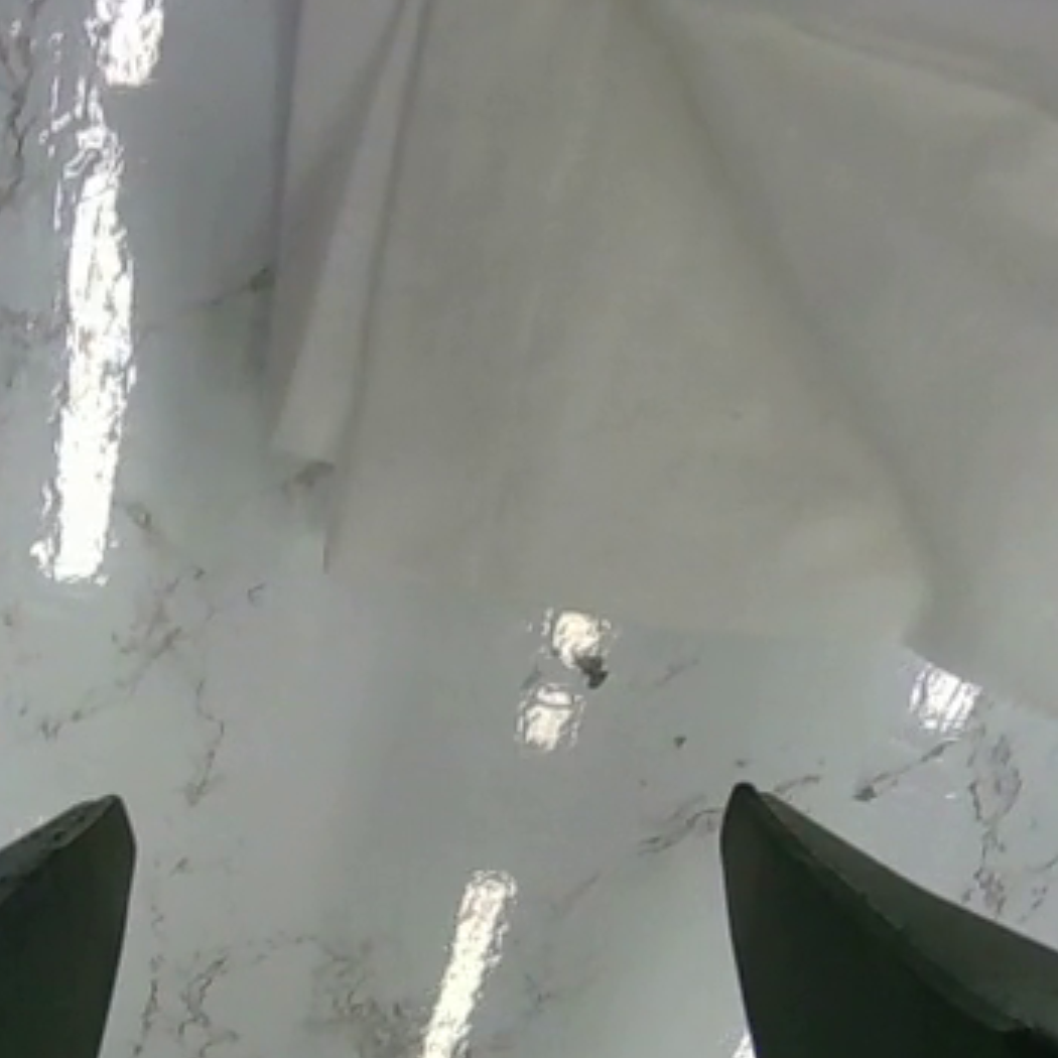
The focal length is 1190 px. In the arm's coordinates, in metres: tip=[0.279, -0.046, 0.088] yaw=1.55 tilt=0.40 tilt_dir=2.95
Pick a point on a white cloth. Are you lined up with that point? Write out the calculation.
White cloth: pixel (917, 294)
Where the gripper would land: (393, 578)
Gap right in the picture ≈ 0.089 m
Gap up in the picture ≈ 0.050 m
Picture right, in the arm's axes = (cos(yaw), sin(yaw)) = (cos(1.55), sin(1.55)) = (0.021, 1.000)
Picture up, in the arm's axes = (-sin(yaw), cos(yaw)) = (-1.000, 0.021)
Move = gap right × picture right + gap up × picture up = 0.089 × (0.021, 1.000) + 0.050 × (-1.000, 0.021) = (-0.048, 0.090) m
New position = tip + move = (0.279, -0.046) + (-0.048, 0.090) = (0.231, 0.044) m
Length of the move = √((-0.048)² + 0.090²) = 0.102 m
Lined up (within 0.02 m)? 0.102 ≥ 0.02, so no
